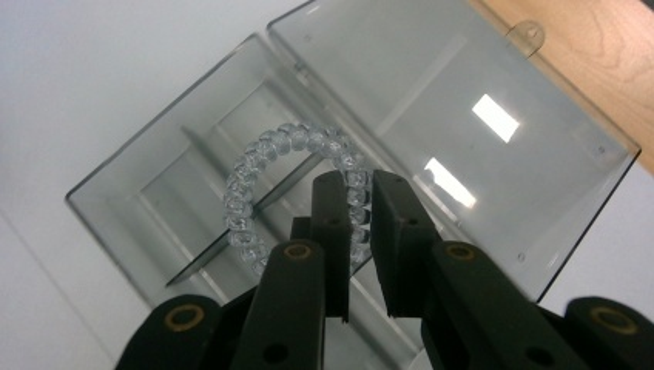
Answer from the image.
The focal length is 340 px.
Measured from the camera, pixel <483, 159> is 0.196 meters away.
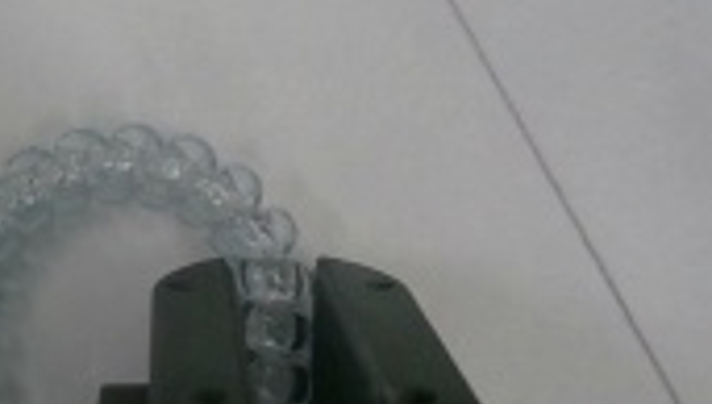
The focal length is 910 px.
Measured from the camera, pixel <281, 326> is 0.093 meters away.
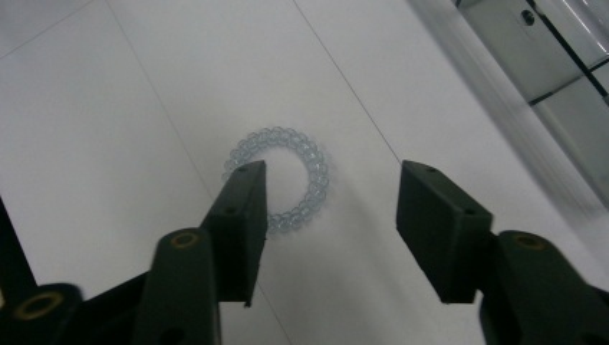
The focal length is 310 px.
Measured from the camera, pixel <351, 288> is 0.154 meters away.
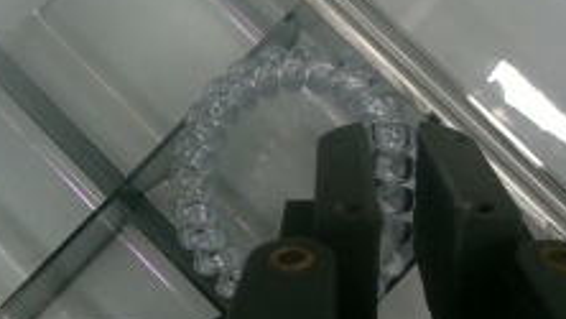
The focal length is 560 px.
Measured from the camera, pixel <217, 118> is 0.095 meters away.
